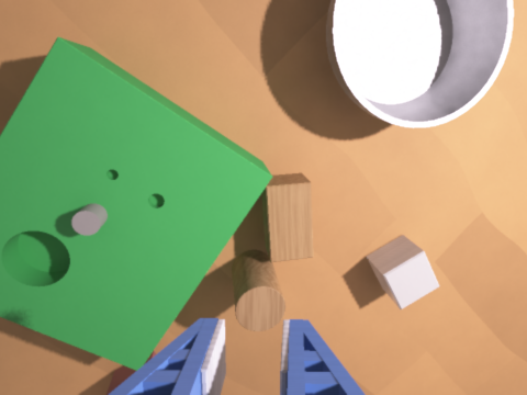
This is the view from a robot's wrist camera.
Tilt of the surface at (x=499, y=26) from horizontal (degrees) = 87
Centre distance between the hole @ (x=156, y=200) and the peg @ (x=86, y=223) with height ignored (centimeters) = 3.2
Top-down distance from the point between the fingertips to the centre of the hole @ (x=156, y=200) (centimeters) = 4.2
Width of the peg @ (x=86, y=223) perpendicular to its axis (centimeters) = 1.3
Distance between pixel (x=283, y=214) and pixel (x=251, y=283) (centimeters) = 4.6
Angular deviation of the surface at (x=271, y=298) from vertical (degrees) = 90
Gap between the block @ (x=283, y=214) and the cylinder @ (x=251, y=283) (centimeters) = 0.5
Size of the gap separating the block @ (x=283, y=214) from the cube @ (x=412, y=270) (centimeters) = 5.2
